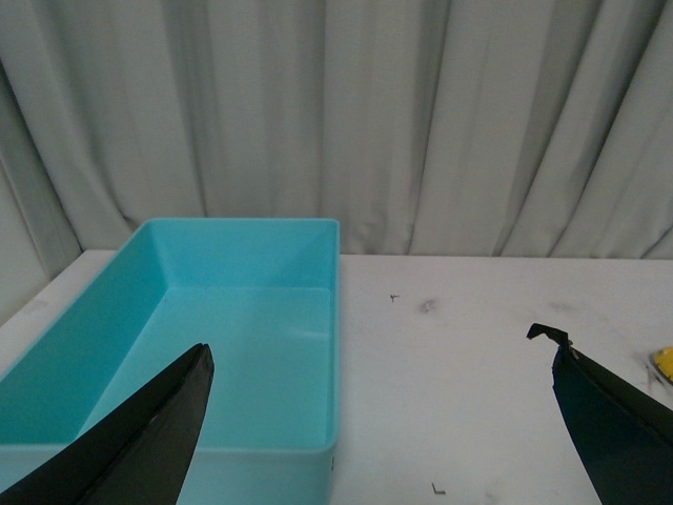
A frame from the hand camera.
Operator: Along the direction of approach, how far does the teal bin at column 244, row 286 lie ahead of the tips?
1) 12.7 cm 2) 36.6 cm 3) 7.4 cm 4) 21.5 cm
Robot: 2
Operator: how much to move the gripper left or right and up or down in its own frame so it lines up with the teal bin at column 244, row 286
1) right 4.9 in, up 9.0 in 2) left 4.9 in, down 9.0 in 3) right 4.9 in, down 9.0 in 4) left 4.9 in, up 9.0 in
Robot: 2
